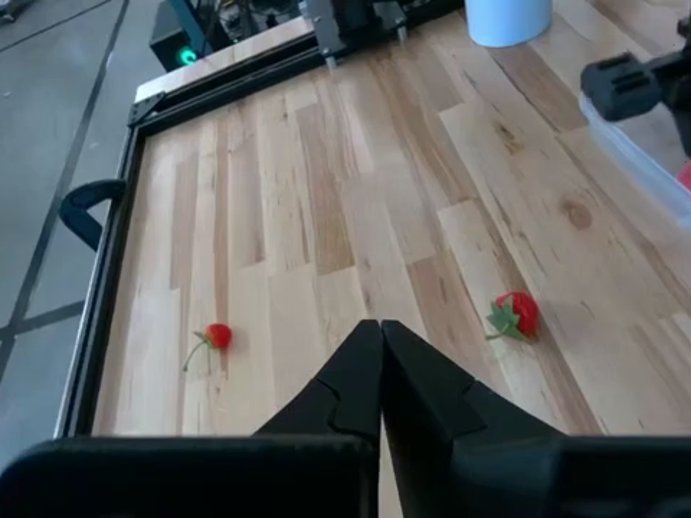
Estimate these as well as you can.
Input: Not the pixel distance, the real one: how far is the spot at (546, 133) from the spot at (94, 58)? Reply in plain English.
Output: Straight line: 388.4 cm.
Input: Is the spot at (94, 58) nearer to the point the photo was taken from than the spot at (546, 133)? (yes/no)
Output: no
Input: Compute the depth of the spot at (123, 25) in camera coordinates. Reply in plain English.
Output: Roughly 368.9 cm.
